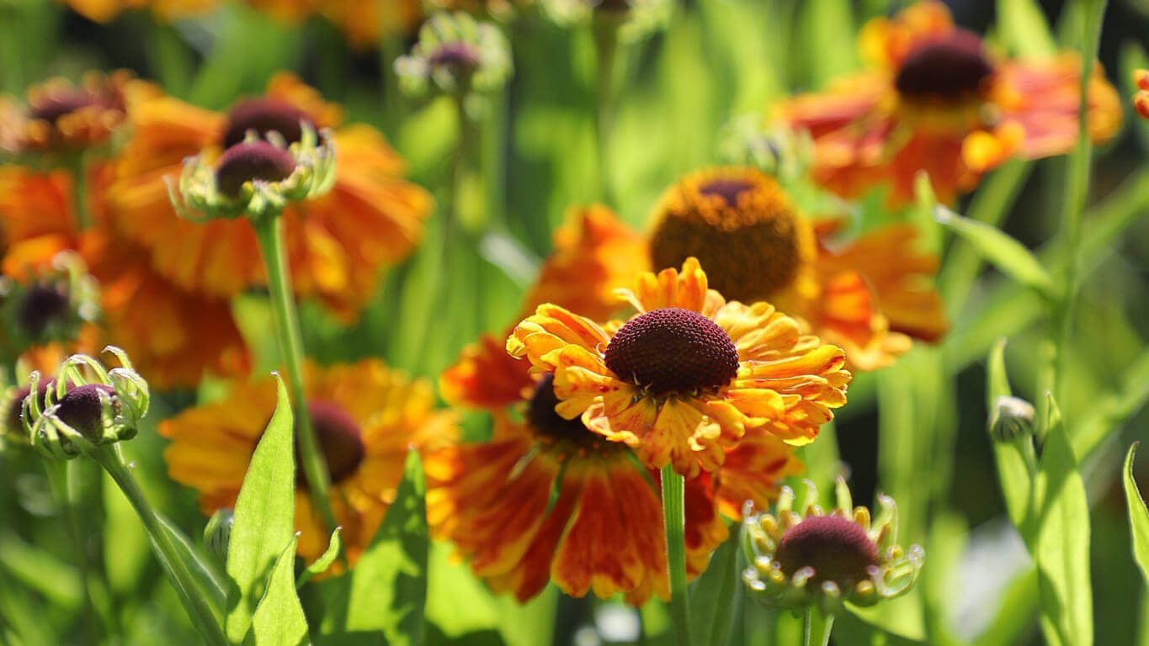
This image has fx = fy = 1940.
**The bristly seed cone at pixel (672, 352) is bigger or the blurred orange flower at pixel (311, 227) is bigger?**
the blurred orange flower

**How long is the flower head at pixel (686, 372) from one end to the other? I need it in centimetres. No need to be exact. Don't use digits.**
five centimetres

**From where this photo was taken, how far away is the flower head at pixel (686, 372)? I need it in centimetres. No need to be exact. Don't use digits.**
twenty-seven centimetres

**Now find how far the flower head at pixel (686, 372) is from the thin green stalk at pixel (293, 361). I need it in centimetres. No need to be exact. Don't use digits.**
seven centimetres

